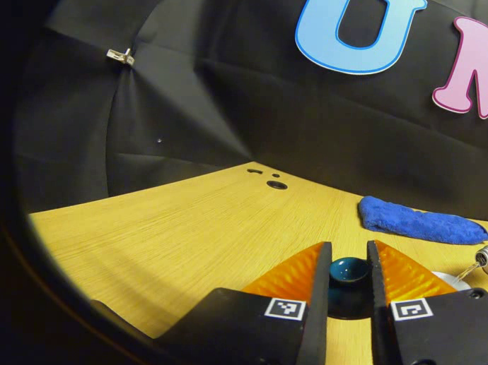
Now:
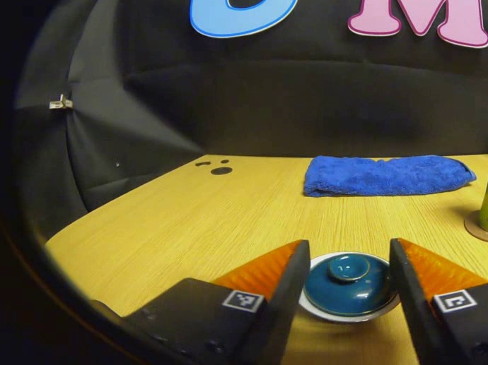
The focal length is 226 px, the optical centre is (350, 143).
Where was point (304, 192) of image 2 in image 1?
[363, 225]
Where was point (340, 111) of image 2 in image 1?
[398, 163]
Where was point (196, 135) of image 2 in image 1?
[251, 142]
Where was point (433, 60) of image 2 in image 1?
[484, 140]
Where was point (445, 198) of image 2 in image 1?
[466, 249]
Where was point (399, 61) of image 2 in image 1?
[459, 135]
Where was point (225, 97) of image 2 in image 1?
[301, 119]
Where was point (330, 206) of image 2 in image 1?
[387, 241]
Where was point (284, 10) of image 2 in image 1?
[386, 63]
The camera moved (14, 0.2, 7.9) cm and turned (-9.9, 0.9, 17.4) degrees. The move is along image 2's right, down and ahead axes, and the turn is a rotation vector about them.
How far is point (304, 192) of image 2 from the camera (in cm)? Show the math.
Same point in image 1: (363, 225)
Lens distortion: too large to triangulate
Estimated depth ≈ 38.0 cm
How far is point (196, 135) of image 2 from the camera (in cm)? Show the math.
Same point in image 1: (251, 142)
Lens distortion: too large to triangulate
Estimated depth ≈ 53.9 cm
